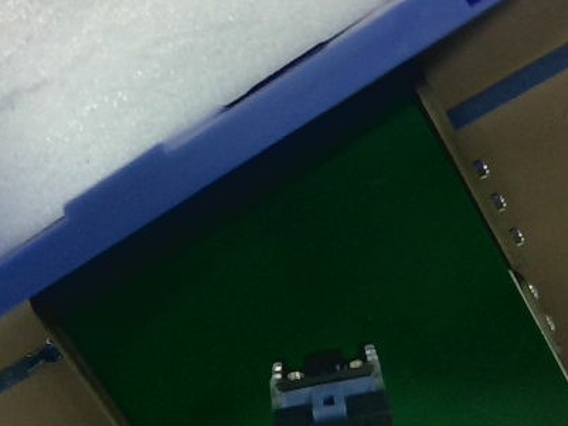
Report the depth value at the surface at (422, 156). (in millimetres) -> The surface at (422, 156) sits about 220 mm away.
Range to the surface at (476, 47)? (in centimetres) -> About 25 cm.
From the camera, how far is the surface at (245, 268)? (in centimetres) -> Maybe 24 cm.
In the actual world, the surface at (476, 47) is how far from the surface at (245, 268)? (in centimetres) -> 12 cm
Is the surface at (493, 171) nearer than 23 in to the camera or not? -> Yes
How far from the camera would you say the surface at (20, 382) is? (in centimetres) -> I'd estimate 29 cm.
